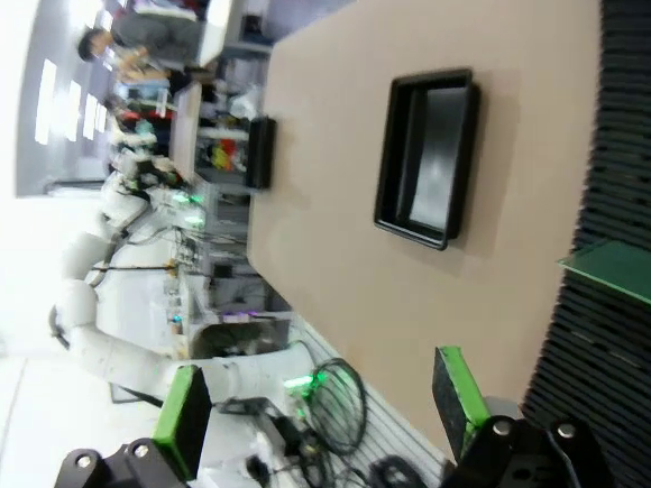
Seen from the camera, the rack at (641, 148) lies at a depth of 221mm.
The picture puts the spot at (256, 454) at a depth of 1223mm.
The standing BCB at (636, 282) lies at roughly 183mm from the camera.
Seen from the camera, the spot at (19, 431) lies at a depth of 2318mm.
